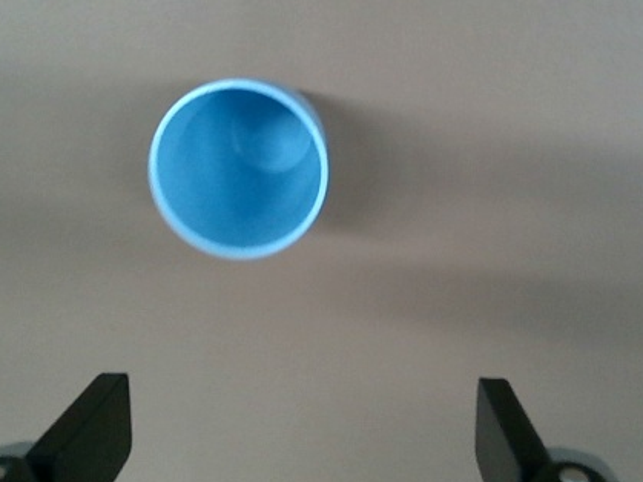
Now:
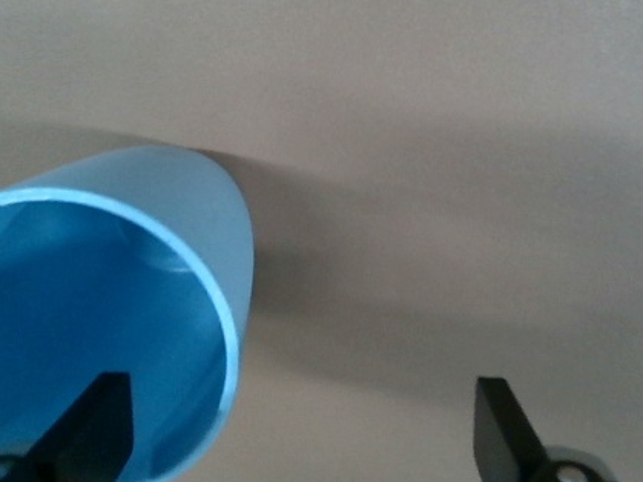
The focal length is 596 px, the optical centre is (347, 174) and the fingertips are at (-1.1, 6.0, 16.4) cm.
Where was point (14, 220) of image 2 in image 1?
[193, 121]
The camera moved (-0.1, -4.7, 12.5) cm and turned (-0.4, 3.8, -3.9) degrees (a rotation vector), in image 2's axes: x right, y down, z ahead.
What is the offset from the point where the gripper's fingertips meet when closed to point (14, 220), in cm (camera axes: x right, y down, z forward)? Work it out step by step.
Match in image 1: (193, 121)
Lens distortion: small
With the camera's turn undone = (193, 121) rotated by (0.4, -3.8, 3.9) degrees = (154, 104)
Shift in x = 154 - 14 = 140 px
Pixels from centre = 154 - 347 = -193 px
Depth = (focal length * move right - pixels from centre * move ahead) / shift = (596 * (-0.1) - (-193) * 12.5) / 140 = (-59.6 - (-2412.5)) / 140 = 2352.9 / 140 = 16.8 cm
Right of the camera = (x - centre x) * depth / focal length = (14 - 347) * 16.8 / 596 = -9.4 cm
Down from the camera = (y - centre y) * depth / focal length = (220 - 174) * 16.8 / 596 = 1.3 cm
Offset = (right, down, depth) - fingertips = (-9.4, 1.3, 16.8) - (-1.1, 6.0, 16.4) = (-8.3, -4.7, 0.4) cm
Would the fingertips close on that exact spot? no
